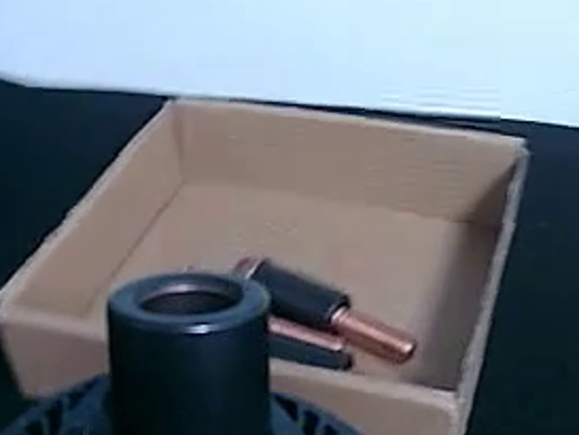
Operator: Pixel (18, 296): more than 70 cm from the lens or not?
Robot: No
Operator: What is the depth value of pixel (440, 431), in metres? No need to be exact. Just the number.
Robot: 0.27
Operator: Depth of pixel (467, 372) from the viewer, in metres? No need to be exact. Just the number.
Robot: 0.30
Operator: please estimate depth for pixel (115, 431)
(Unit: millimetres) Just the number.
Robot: 114
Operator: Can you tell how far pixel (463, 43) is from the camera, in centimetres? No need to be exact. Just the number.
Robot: 46
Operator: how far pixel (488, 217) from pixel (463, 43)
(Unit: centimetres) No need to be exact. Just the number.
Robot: 10
